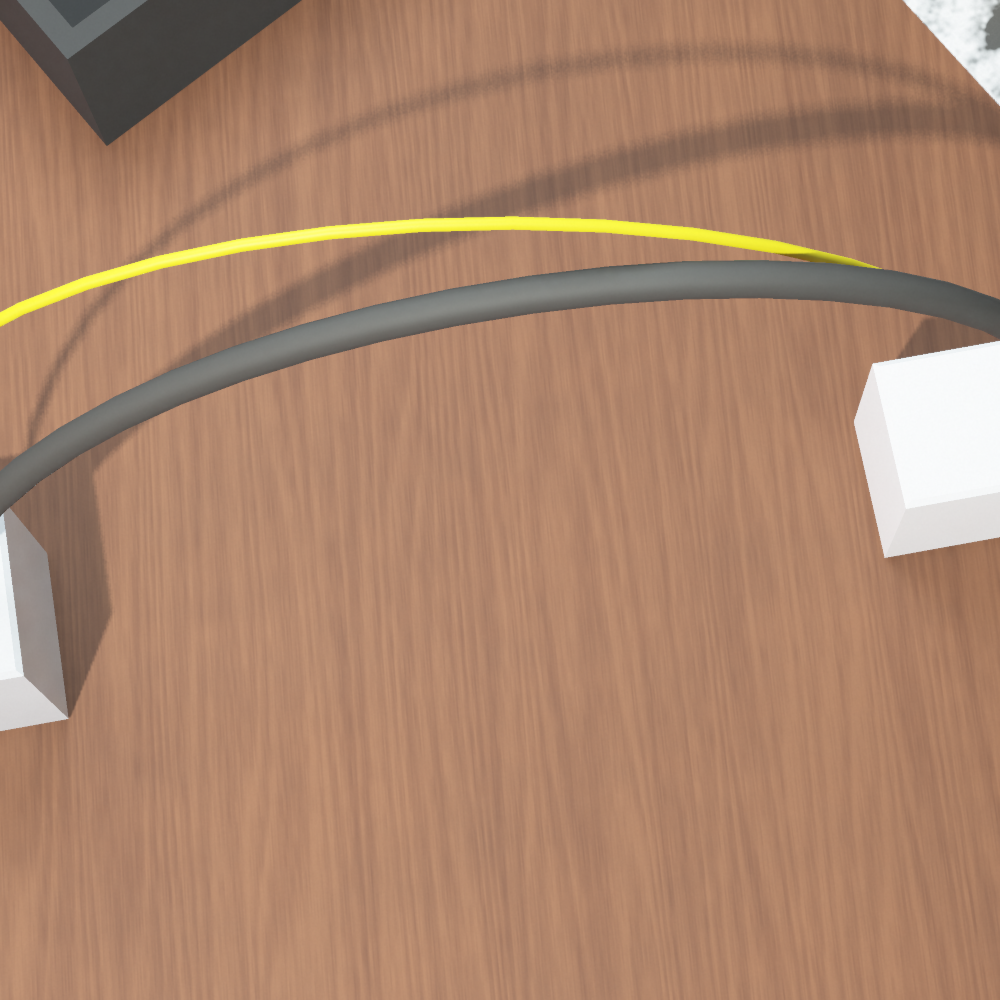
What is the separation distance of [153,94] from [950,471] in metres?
0.34

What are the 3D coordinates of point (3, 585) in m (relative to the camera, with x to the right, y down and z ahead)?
(-0.166, 0.029, 0.838)

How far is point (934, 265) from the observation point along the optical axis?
940 mm

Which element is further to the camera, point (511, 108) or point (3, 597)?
point (511, 108)

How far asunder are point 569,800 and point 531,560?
0.09 m

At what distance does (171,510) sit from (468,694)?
13.0 centimetres

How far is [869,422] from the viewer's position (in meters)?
0.89

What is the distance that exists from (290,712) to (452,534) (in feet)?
0.29

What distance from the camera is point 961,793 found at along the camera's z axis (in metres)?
0.89

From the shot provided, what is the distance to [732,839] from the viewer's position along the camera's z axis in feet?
2.90

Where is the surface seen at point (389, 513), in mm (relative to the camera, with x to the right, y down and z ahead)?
(-41, 5, 921)

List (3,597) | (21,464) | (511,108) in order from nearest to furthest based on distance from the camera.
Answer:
(21,464) < (3,597) < (511,108)

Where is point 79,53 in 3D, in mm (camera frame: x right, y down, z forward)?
(-150, -159, 895)

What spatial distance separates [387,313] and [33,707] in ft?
0.81

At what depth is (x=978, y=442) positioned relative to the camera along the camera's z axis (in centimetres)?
84.9

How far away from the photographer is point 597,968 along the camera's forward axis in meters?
0.87

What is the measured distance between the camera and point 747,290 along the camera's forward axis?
697 millimetres

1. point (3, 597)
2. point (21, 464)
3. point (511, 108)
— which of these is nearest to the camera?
point (21, 464)

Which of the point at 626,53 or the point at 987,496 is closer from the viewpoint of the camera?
the point at 987,496

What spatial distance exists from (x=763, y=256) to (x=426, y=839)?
0.25 m

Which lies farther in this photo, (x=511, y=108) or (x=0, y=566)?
(x=511, y=108)

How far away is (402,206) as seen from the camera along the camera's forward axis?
37.58 inches

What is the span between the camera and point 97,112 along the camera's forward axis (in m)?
0.94
